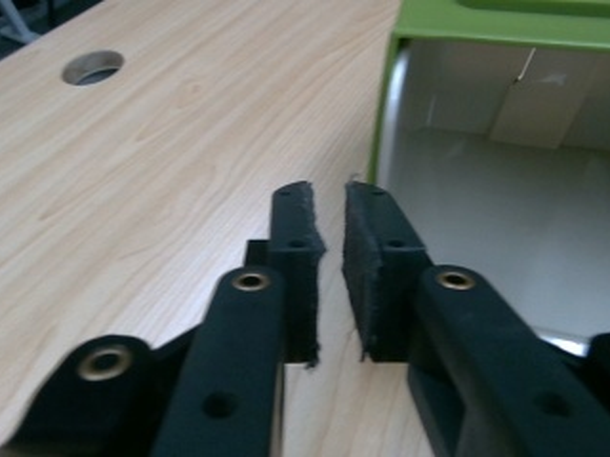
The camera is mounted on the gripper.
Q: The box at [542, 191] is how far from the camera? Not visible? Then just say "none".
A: About 0.209m.
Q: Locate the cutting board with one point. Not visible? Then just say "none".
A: none
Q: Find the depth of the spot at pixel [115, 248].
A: It's about 0.218m away.
